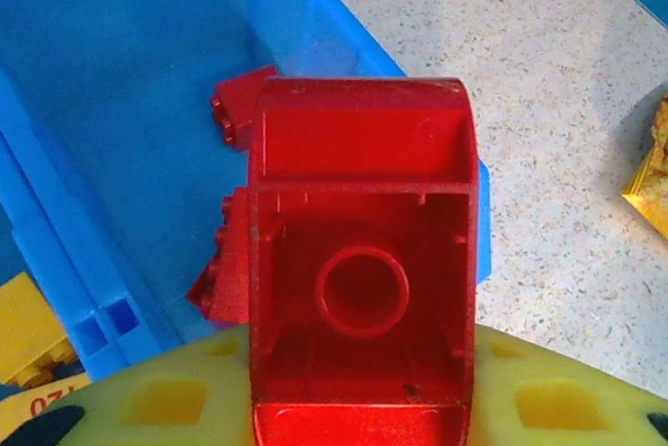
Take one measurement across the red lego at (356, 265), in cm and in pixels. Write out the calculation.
Physical size ≈ 3.2 cm
Edge pixels: (250, 265), (475, 265)
Apparent size = 475 - 250 = 225 px
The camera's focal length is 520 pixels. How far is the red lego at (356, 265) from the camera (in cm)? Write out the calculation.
Depth = focal length · physical size / apparent size = 520 · 3.2 / 225 = 7.4 cm
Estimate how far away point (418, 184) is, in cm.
7.2
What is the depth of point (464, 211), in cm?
7.3
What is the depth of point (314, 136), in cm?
7.6
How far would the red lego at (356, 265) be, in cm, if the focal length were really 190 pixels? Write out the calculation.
Depth = focal length · physical size / apparent size = 190 · 3.2 / 225 = 2.7 cm
